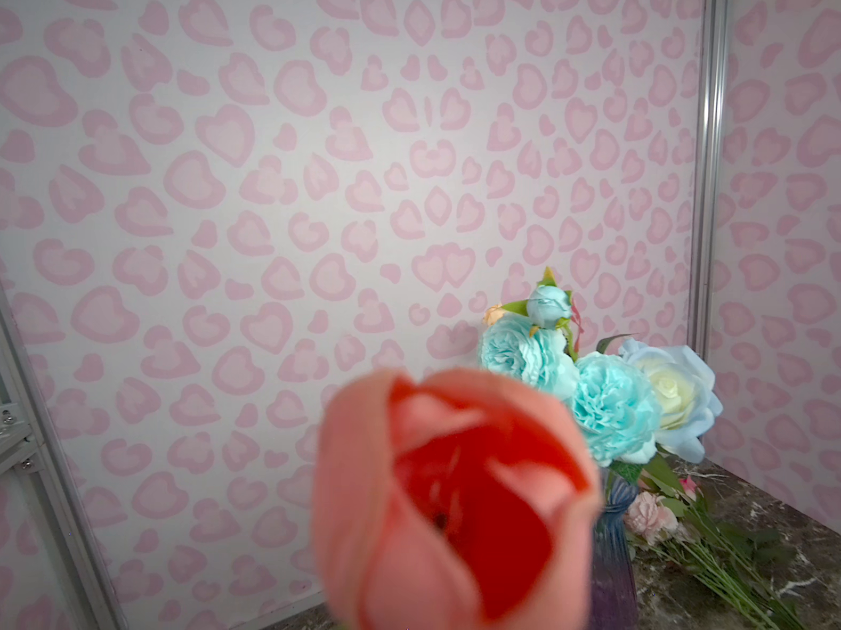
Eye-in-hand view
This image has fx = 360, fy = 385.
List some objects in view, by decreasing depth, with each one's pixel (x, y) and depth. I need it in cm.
1. light blue rose: [683, 384], 27.3 cm
2. light blue rose: [507, 348], 25.1 cm
3. light blue rose: [616, 409], 23.5 cm
4. light blue rose: [547, 305], 21.3 cm

